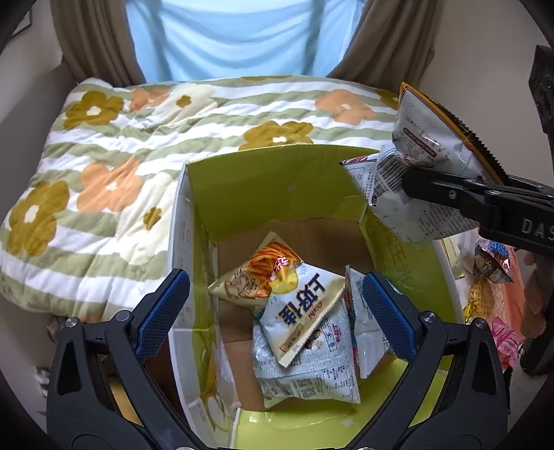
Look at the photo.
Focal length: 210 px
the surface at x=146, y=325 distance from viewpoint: 6 centimetres
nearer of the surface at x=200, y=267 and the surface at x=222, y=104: the surface at x=200, y=267
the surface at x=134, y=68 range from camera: 81 centimetres
